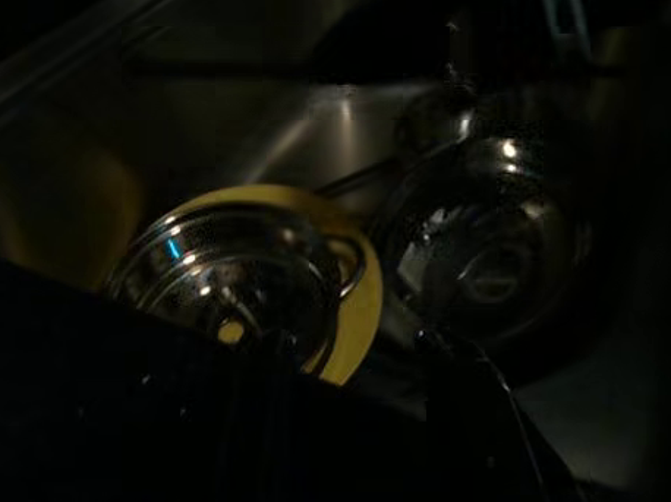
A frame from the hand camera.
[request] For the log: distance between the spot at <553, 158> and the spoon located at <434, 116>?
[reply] ~12.3 centimetres
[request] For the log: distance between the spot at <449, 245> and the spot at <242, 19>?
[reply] ~26.8 centimetres
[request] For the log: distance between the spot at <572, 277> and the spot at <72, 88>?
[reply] ~37.0 centimetres
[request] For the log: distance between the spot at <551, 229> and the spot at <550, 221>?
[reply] ~0.6 centimetres
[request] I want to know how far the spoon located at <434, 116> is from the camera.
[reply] ~54.6 centimetres
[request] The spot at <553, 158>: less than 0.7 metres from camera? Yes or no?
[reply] yes
